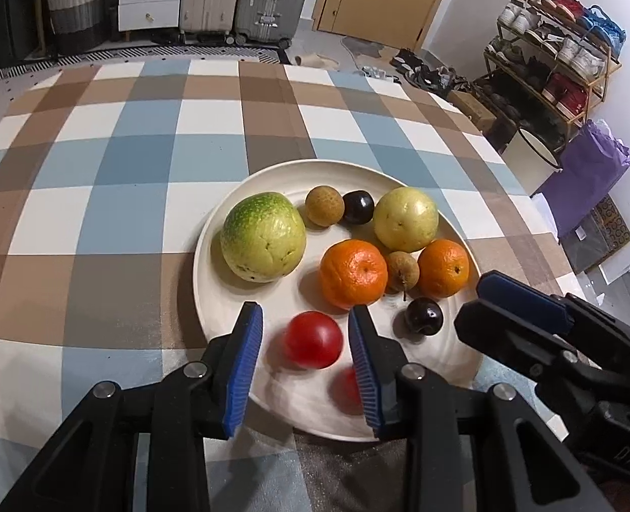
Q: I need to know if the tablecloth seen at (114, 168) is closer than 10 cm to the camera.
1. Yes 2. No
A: 2
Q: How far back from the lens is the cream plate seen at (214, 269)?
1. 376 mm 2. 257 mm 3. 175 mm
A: 3
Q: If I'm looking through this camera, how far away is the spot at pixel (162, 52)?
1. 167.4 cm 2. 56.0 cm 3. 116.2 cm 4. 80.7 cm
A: 3
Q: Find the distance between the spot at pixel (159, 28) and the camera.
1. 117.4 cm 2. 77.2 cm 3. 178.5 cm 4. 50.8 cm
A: 1
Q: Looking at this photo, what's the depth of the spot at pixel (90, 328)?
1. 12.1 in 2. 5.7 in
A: 2
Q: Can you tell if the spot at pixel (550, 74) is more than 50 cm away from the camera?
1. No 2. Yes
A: 2
